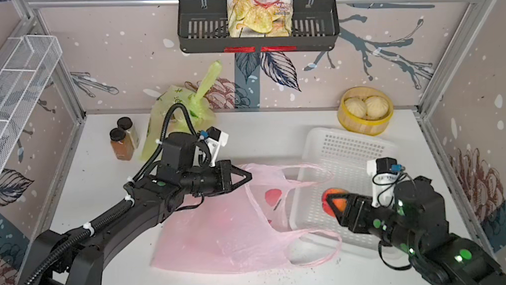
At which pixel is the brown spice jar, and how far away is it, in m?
(122, 146), 1.058 m
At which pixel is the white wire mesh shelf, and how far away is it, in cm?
(34, 57), 94.2 cm
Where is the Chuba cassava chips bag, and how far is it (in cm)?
(260, 0), 86.8 cm
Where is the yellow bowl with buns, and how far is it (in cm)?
(363, 110), 115.4 cm
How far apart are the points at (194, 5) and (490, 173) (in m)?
0.900
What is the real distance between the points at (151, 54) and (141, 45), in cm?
4.1
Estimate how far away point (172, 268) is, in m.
0.880
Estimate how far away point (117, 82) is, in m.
1.209
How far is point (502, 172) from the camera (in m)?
0.939
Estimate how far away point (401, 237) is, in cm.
59.9
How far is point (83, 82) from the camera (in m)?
1.196
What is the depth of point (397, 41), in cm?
111.4
